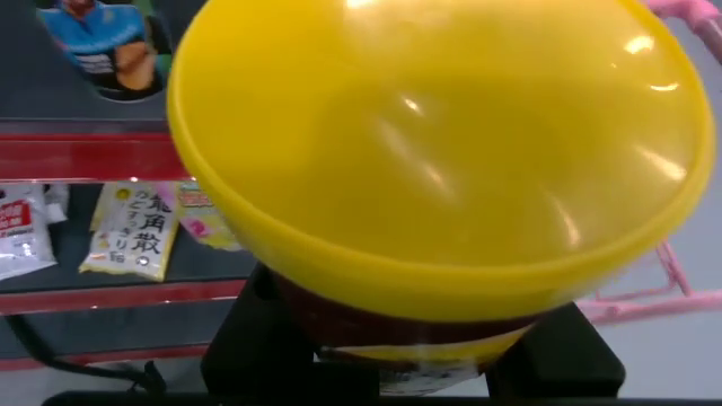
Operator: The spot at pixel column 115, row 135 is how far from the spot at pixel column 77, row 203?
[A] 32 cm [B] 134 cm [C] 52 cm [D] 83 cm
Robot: C
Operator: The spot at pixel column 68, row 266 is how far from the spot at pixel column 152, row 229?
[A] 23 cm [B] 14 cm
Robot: B
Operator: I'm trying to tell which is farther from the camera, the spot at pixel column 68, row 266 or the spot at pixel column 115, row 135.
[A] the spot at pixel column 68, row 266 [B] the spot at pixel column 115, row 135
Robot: A
